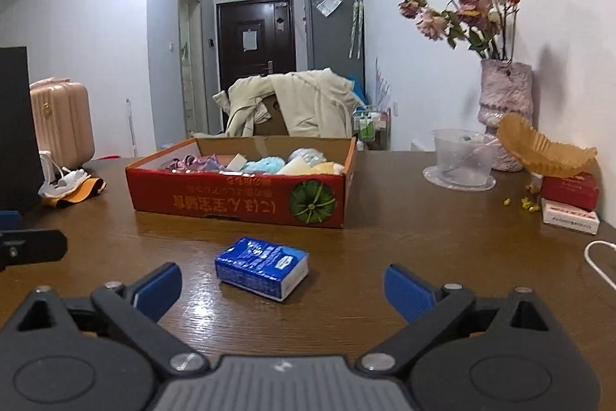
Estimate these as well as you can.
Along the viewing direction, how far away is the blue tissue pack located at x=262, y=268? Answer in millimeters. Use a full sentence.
In camera coordinates, the blue tissue pack located at x=262, y=268 has a depth of 286 millimeters.
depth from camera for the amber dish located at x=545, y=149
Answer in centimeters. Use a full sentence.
Relative to the camera, the amber dish located at x=545, y=149 sits at a depth of 47.7 centimeters.
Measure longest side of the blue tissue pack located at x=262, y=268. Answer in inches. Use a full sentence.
The longest side of the blue tissue pack located at x=262, y=268 is approximately 3.2 inches.
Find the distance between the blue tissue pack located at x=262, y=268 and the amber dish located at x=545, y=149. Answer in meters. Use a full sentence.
The 3D distance between the blue tissue pack located at x=262, y=268 and the amber dish located at x=545, y=149 comes to 0.575 meters.
